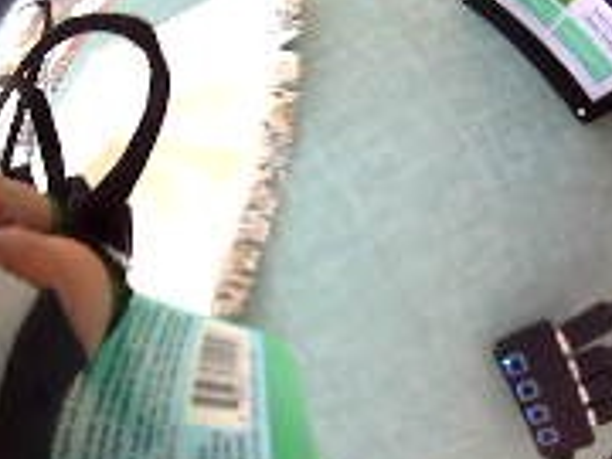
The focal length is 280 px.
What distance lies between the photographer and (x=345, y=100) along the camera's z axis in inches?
5.90

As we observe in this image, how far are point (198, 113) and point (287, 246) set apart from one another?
11.2 centimetres

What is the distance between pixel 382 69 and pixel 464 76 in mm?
45

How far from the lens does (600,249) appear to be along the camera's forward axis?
9.1 centimetres

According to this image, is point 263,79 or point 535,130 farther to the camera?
point 263,79

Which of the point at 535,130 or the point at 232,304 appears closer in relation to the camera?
the point at 535,130

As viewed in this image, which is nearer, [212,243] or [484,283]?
[484,283]

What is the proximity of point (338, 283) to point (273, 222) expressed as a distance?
55mm

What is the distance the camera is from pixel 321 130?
0.522ft

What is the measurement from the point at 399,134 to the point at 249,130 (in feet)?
0.29

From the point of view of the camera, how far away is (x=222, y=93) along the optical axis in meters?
0.17

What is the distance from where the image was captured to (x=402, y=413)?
5.74 inches

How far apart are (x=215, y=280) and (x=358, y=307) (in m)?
0.09

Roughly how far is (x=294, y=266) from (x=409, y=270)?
0.07 metres

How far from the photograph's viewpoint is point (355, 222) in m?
0.15

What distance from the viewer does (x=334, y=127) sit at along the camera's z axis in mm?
155

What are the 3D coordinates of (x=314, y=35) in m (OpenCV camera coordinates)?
(-0.001, -0.125, 0.154)

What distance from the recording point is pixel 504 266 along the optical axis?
0.12 metres

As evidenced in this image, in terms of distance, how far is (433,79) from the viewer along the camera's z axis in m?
0.13

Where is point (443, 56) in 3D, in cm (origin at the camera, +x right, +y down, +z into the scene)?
(7.0, -10.0, 12.4)

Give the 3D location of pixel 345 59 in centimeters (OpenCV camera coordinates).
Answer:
(1.8, -10.2, 14.7)
